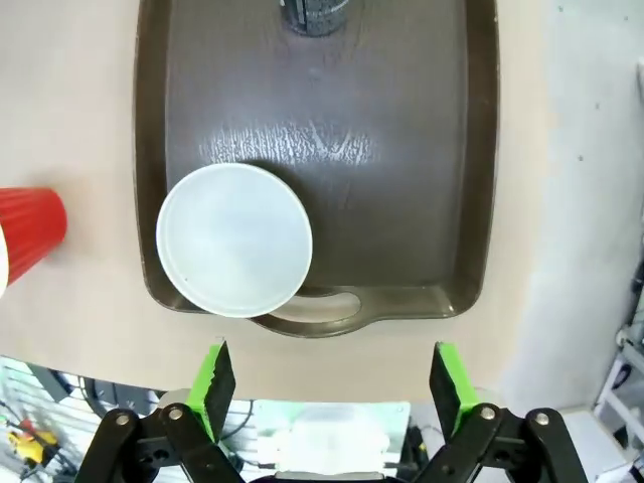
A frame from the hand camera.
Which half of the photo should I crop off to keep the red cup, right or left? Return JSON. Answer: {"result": "right"}
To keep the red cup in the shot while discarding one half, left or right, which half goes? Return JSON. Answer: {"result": "right"}
